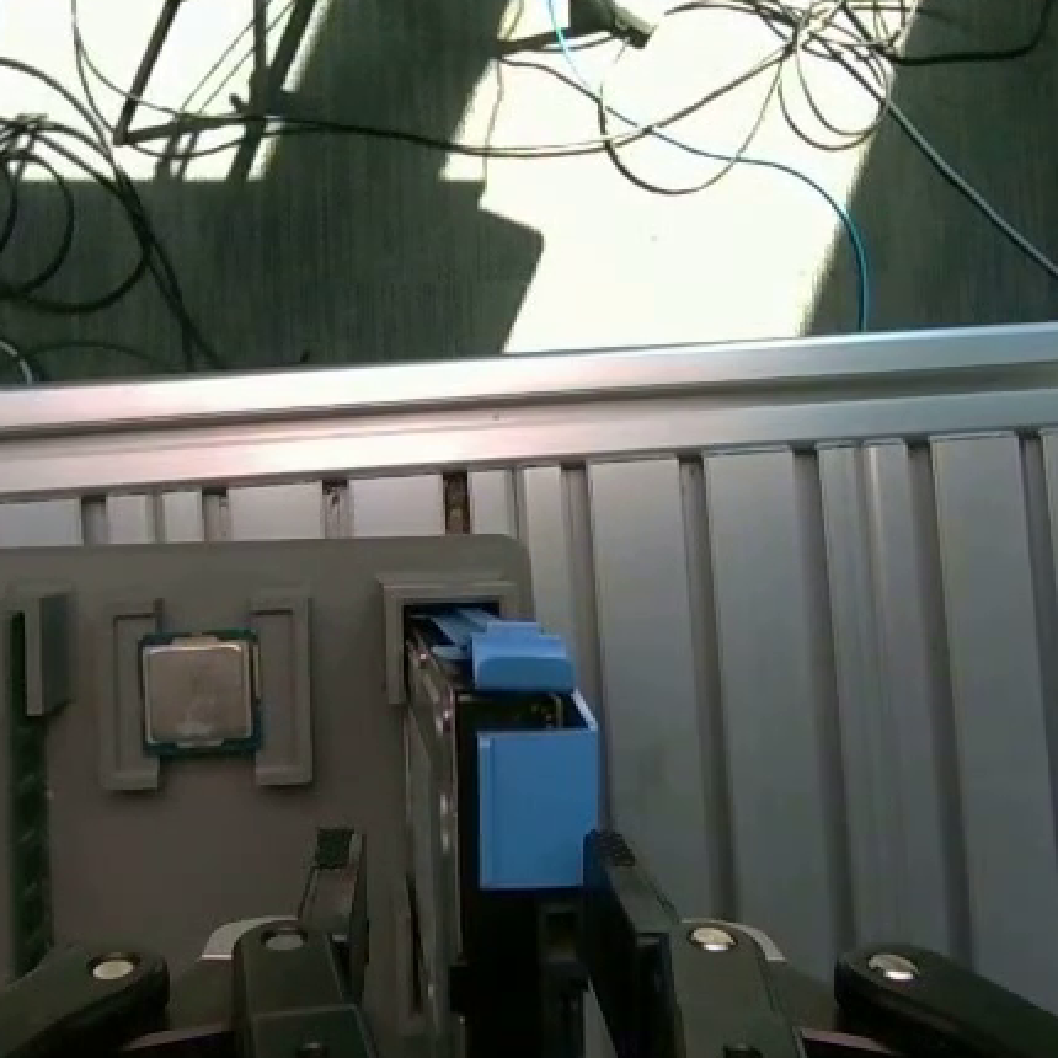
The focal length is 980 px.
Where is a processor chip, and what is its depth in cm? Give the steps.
Position in the image: (198, 677)
Endpoints: (197, 636), (201, 749)
Apparent span = √((201 - 197)² + (749 - 636)²) = 113 px
True span ≈ 3.5 cm
Distance = focal length × true span / apparent span = 980 × 3.5 / 113 = 30.4 cm
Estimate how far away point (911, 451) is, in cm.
33.2
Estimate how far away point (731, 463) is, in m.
0.329
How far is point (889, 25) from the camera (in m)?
1.212
